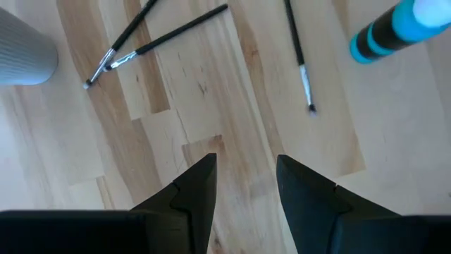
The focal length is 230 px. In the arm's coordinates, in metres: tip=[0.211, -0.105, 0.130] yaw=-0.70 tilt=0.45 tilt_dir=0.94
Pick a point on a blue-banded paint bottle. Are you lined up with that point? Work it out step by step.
Blue-banded paint bottle: at (417, 18)
Going straight down, the gripper lands at: (241, 159)
Offset right in the picture ~ 0.115 m
Offset up in the picture ~ 0.097 m
Picture right, in the arm's axes = (cos(yaw), sin(yaw)) = (cos(-0.70), sin(-0.70)) = (0.765, -0.644)
Picture up, in the arm's axes = (-sin(yaw), cos(yaw)) = (0.644, 0.765)
Move = offset right * picture right + offset up * picture up = 0.115 * (0.765, -0.644) + 0.097 * (0.644, 0.765) = (0.150, 0.000) m
New position = tip + move = (0.211, -0.105) + (0.150, 0.000) = (0.361, -0.105) m
Length of the move = sqrt(0.150**2 + 0.000**2) = 0.150 m
Lined up (within 0.02 m)? 0.150 >= 0.02, so no
